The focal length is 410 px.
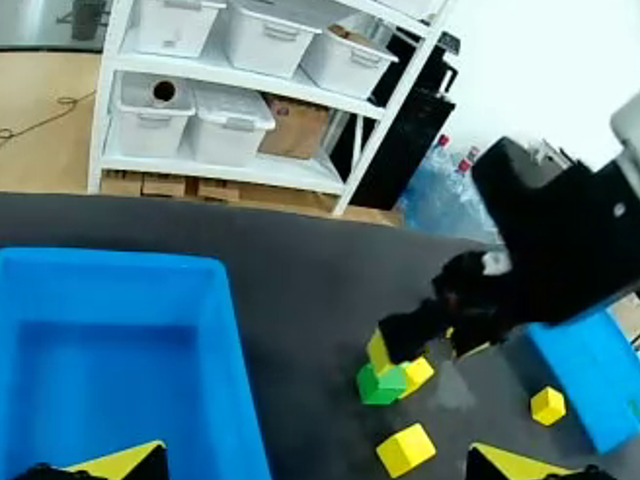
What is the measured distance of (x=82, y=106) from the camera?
1769mm

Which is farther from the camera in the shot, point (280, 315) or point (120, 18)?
point (120, 18)

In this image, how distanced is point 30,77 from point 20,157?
2.929 feet

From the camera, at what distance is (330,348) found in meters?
0.369

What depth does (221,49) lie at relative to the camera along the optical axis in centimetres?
145.5

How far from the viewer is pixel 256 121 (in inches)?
57.97

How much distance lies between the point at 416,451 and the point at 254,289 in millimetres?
208

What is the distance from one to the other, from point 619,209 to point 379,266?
1.168 ft

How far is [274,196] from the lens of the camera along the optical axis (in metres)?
1.852

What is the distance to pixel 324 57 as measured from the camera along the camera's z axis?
1.461m

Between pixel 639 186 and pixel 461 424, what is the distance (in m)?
0.299

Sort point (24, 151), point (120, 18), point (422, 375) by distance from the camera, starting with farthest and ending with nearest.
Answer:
point (24, 151)
point (120, 18)
point (422, 375)

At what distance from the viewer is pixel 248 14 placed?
123.4 cm

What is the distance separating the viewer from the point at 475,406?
0.382 meters

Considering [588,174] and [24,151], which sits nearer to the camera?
[588,174]

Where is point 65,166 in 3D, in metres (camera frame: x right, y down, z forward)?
(-1.016, -0.330, 1.416)

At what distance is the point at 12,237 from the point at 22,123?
1.708m

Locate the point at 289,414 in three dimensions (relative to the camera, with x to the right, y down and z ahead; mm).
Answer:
(-24, 135, 299)

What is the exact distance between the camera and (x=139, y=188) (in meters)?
1.495

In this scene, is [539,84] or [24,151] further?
[539,84]

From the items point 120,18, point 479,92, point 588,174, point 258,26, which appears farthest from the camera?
point 479,92

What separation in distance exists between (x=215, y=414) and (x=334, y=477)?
0.103 m

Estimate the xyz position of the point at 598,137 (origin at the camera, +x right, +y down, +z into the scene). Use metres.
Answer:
(2.147, -0.882, 2.615)
